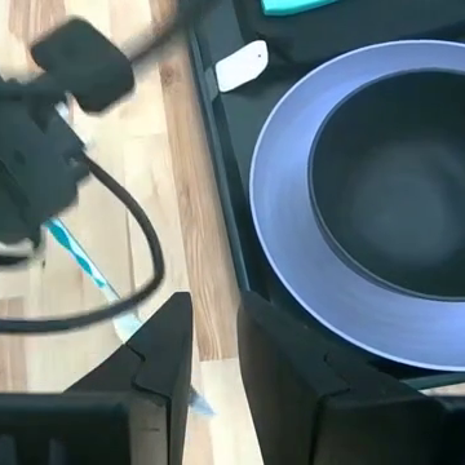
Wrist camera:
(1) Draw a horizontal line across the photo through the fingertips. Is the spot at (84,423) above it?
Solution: no
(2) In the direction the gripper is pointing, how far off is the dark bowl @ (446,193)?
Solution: ~194 millimeters
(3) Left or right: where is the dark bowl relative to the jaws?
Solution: right
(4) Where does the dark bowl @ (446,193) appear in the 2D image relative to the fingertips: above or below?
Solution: above
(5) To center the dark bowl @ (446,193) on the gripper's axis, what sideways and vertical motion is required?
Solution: right by 184 millimeters and down by 21 millimeters
